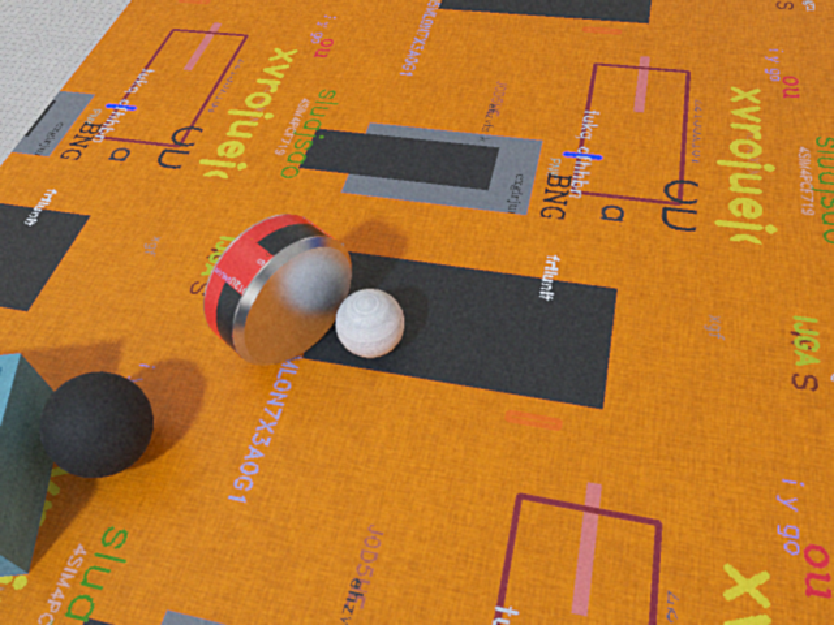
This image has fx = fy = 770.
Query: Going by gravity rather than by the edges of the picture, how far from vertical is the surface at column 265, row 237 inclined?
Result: Approximately 86°.
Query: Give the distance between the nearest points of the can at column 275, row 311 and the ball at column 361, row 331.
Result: Approximately 0.4 cm.
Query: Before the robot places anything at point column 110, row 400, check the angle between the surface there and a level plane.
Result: Approximately 35°.
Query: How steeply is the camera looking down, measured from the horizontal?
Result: Approximately 53°.
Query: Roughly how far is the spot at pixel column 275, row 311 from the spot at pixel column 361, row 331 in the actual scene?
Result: Approximately 4.9 cm.
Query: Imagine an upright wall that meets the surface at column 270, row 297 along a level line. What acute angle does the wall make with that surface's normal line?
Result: Approximately 90°.
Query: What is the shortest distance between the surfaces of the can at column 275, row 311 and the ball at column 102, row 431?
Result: Approximately 4.9 cm.
